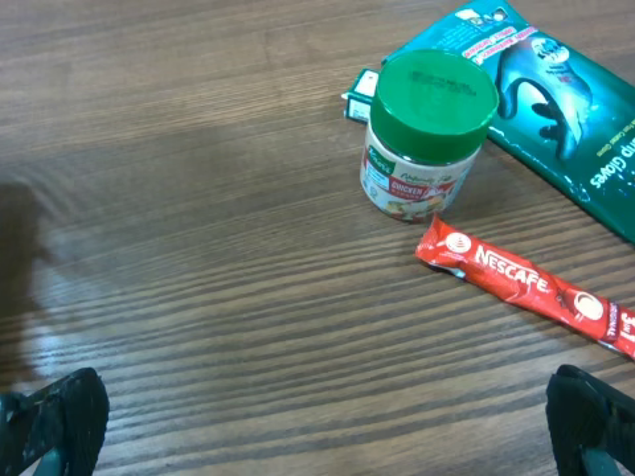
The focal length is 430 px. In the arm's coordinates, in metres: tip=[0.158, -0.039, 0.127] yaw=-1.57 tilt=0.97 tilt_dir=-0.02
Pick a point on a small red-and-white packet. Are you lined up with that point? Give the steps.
Small red-and-white packet: at (527, 286)
Where the gripper would land if it went straight down: (321, 440)
Gap right in the picture ≈ 0.120 m
Gap up in the picture ≈ 0.083 m
Picture right, in the arm's axes = (cos(yaw), sin(yaw)) = (cos(-1.57), sin(-1.57)) = (0.001, -1.000)
Picture up, in the arm's axes = (-sin(yaw), cos(yaw)) = (1.000, 0.001)
Move = gap right × picture right + gap up × picture up = 0.120 × (0.001, -1.000) + 0.083 × (1.000, 0.001) = (0.083, -0.120) m
Goal = tip + move = (0.158, -0.039) + (0.083, -0.120) = (0.241, -0.159) m
Length of the move = √(0.083² + (-0.120)²) = 0.146 m
Lined up (within 0.02 m)? 0.146 ≥ 0.02, so no
